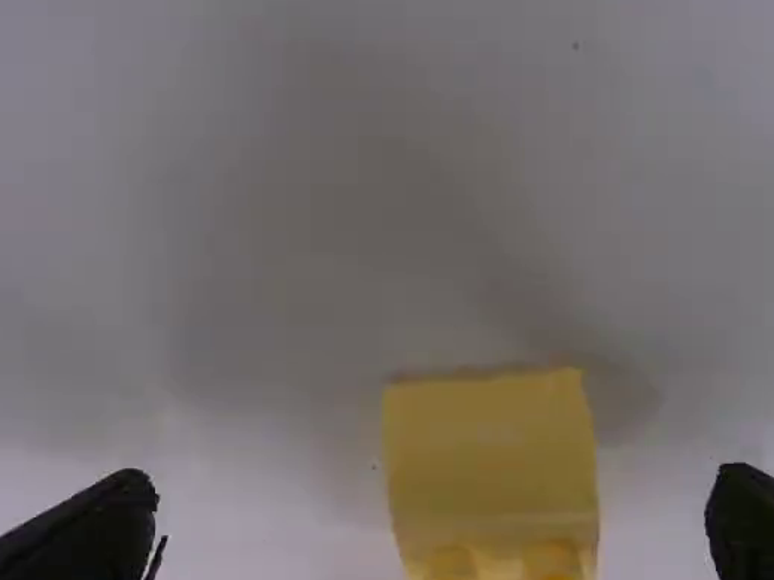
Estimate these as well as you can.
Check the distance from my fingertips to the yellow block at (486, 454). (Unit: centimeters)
Roughly 1.3 centimetres.
